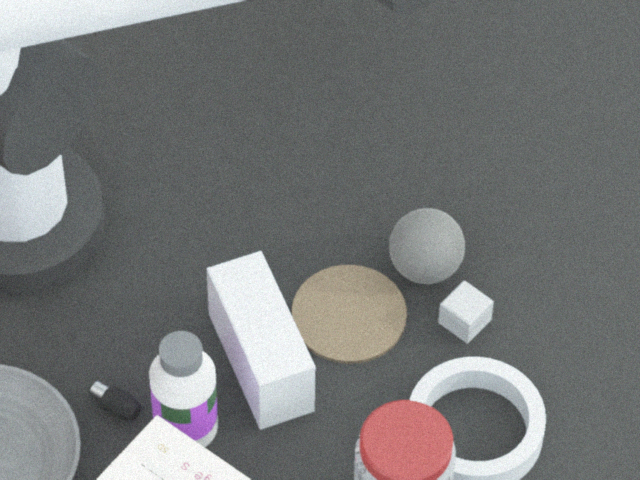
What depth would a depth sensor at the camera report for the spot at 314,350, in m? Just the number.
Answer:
1.79
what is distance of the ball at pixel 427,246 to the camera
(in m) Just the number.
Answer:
1.78
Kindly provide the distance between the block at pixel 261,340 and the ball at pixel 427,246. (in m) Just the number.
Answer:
0.15
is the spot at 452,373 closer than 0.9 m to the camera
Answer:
no
